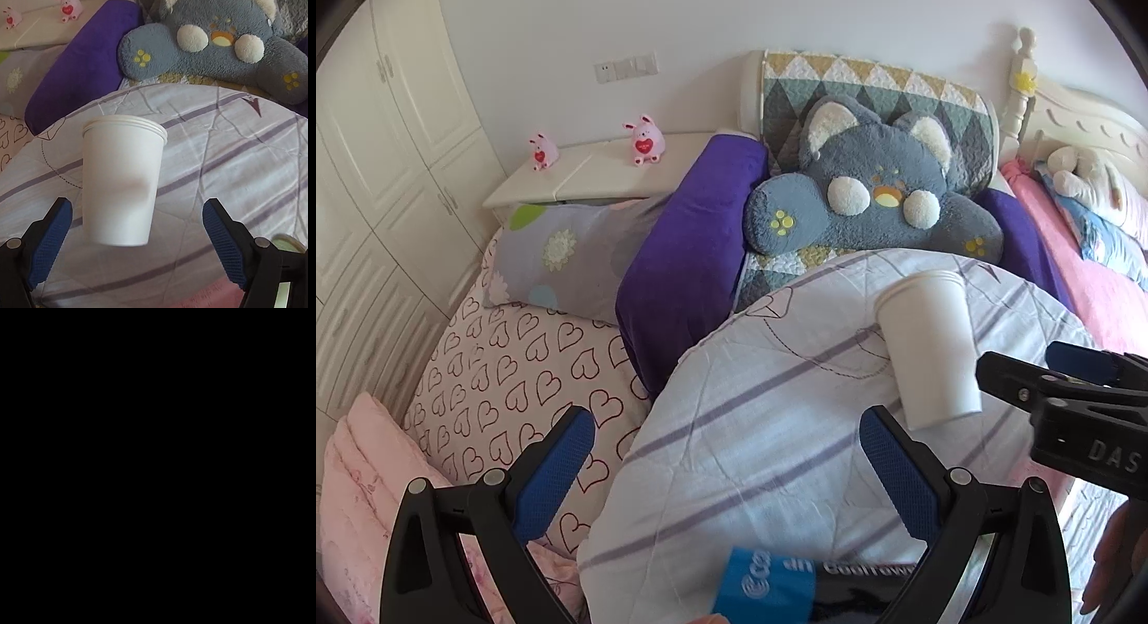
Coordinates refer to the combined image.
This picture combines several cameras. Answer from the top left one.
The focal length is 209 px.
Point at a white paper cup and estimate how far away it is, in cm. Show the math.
Location: (122, 182)
Opposite edges: (123, 246), (125, 115)
Apparent span = √((125 − 123)² + (246 − 115)²) = 131 px
Physical span ≈ 9.3 cm
Depth = focal length × physical span ÷ apparent span = 209 × 9.3 ÷ 131 = 14.8 cm
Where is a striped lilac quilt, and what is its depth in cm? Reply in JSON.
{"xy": [258, 172], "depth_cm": 17.7}
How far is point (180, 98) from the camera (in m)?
0.228
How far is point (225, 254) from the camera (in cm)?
8.1
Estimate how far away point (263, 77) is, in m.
0.523
